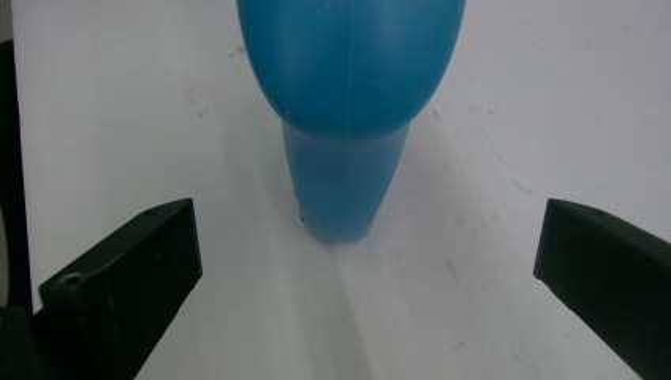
1. Hey, which is nearer the camera, point column 79, row 100 or the bottle near column 348, row 87?
The bottle near column 348, row 87
2. Do you think point column 353, row 363 or point column 586, row 89 is closer to the camera?
Point column 353, row 363
3. Quick one: depth of point column 277, row 162?
22.7 cm
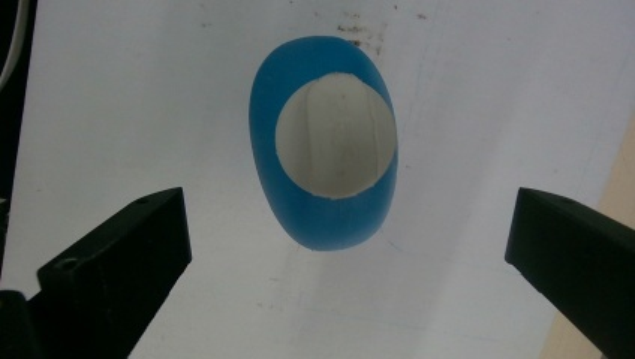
4. Hey, which is nearer the camera, point column 95, row 108 or point column 376, row 299?
Point column 95, row 108
5. Quick one: depth of point column 409, row 30?
26.7 cm
